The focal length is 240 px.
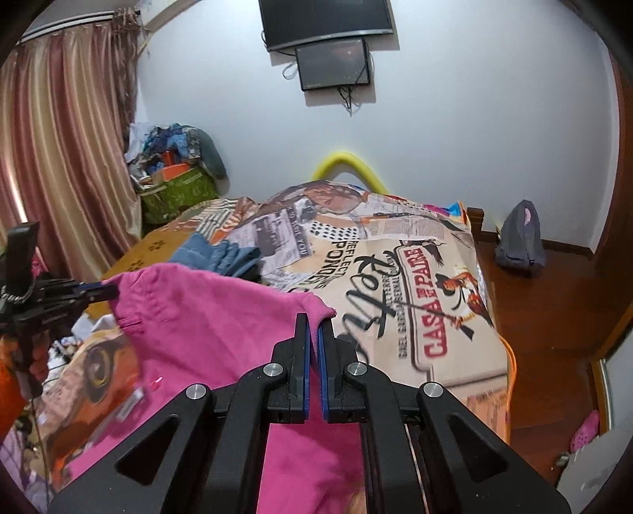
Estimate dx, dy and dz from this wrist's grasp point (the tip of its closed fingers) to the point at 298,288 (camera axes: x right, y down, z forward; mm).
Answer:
(-21, 11, 319)

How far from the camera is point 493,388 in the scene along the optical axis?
249 millimetres

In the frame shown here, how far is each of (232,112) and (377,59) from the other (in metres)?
1.007

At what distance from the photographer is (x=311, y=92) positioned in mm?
1187

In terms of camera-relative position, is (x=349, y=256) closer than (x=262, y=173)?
Yes

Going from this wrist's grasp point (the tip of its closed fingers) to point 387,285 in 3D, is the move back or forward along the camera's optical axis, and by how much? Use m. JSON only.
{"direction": "forward", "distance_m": 0.273}

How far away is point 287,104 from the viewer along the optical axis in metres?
1.272

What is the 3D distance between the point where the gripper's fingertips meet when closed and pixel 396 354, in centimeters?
24.5

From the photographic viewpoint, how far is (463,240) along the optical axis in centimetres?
56.4

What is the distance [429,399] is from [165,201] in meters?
1.787

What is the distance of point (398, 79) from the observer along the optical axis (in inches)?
38.84

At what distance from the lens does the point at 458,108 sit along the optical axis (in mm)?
963

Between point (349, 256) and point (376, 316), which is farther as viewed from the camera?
point (349, 256)

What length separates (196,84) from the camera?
1299 millimetres

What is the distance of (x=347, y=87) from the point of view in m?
1.110

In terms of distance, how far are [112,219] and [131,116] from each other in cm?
96.8

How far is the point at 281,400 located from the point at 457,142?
151.4cm

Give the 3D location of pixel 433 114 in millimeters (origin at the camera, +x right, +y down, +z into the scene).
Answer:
(684, -818, 1046)

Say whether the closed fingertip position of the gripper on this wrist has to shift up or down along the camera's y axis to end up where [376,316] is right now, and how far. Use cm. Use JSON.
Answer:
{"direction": "down", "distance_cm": 4.6}

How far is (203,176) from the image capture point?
1640 mm

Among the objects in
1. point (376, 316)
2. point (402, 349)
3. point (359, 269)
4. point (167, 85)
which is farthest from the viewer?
point (167, 85)

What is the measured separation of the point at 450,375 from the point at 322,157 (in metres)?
1.412

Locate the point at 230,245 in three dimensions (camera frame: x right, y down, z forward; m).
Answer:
(-0.191, -0.042, 0.569)

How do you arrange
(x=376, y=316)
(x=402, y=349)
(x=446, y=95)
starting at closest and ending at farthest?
(x=402, y=349)
(x=376, y=316)
(x=446, y=95)

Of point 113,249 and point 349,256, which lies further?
point 113,249

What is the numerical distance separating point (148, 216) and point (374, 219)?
1.722 metres

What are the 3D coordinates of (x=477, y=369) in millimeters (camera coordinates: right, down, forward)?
(250, 159, 275)
